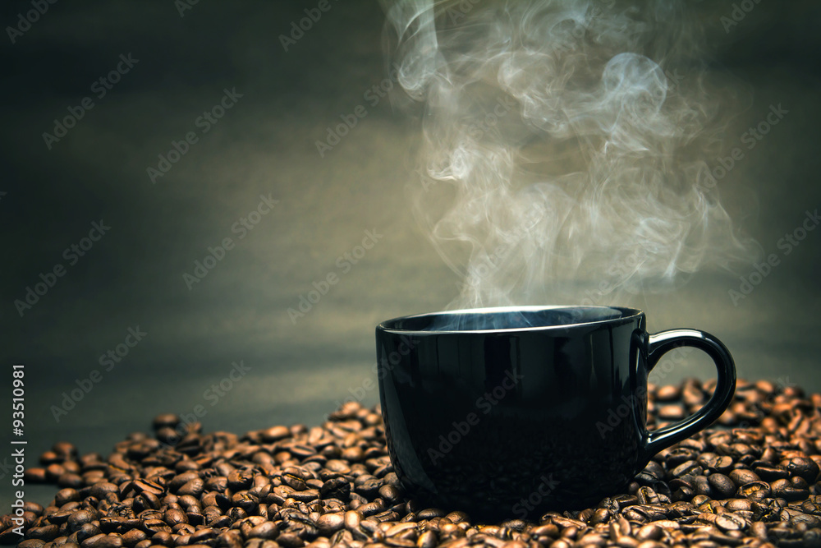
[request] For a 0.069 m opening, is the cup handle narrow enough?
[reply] Yes
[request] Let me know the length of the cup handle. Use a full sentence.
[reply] Taking its longest dimension, the cup handle measures about 0.046 m.
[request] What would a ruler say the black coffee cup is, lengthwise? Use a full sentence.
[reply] Judging from the image, the black coffee cup is about 0.110 m long.
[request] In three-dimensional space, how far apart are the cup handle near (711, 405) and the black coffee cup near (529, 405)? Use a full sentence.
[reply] A straight line from the cup handle near (711, 405) to the black coffee cup near (529, 405) would be 0.066 m long.
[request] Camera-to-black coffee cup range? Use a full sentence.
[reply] The black coffee cup is at a depth of 0.307 m.
